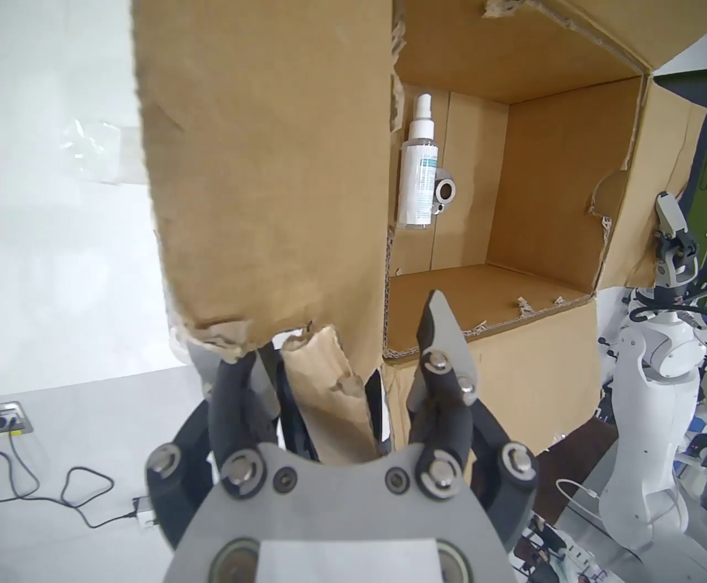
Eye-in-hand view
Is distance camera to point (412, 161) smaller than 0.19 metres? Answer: Nope
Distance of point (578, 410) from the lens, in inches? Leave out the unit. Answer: 10.8
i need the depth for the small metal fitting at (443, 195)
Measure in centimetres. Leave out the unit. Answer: 33.4
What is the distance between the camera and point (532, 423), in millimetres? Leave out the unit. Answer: 237
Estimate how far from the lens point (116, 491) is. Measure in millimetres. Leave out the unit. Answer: 858
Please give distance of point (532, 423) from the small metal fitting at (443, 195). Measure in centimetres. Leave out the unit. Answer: 27.0
